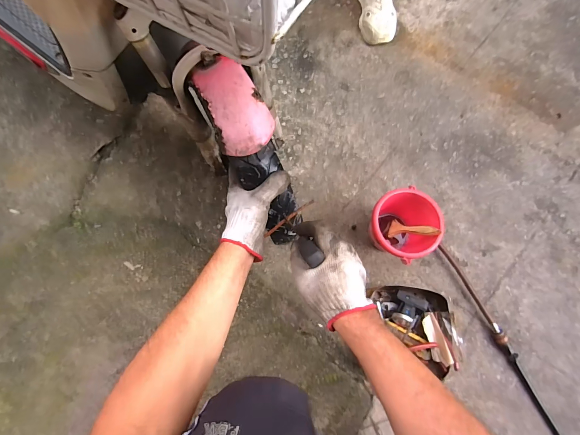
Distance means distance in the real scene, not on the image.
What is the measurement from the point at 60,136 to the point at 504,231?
4.066 ft

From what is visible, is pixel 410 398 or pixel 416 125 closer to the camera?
pixel 410 398

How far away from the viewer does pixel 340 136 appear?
842 mm

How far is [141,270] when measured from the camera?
710 millimetres

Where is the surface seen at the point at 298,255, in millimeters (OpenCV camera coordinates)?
(11, 48, 383)

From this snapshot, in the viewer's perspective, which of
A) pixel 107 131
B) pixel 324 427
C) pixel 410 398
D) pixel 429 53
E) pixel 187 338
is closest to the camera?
pixel 410 398

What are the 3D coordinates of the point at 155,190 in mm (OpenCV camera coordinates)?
(-358, -71, 794)

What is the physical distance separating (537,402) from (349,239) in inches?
23.03

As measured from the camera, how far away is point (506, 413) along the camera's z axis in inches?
27.89

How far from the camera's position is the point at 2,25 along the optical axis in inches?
20.69

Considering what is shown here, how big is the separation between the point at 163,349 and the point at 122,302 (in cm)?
44.6

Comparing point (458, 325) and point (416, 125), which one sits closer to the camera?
point (458, 325)

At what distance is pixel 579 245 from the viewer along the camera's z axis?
2.649 ft

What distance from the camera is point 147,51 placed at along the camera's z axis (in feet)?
1.321

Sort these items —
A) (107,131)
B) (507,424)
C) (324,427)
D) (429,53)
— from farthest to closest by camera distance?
1. (429,53)
2. (107,131)
3. (507,424)
4. (324,427)

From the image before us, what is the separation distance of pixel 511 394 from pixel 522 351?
0.105 metres

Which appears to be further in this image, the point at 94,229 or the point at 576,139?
the point at 576,139

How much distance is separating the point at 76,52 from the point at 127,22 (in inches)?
4.34

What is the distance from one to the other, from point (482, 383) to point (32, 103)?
1.407 m

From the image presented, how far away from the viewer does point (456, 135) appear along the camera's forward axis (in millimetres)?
860

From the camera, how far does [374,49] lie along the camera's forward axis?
934 mm

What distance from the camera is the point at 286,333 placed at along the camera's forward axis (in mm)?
690

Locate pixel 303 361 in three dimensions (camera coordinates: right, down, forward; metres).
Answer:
(0.030, 0.325, 0.673)
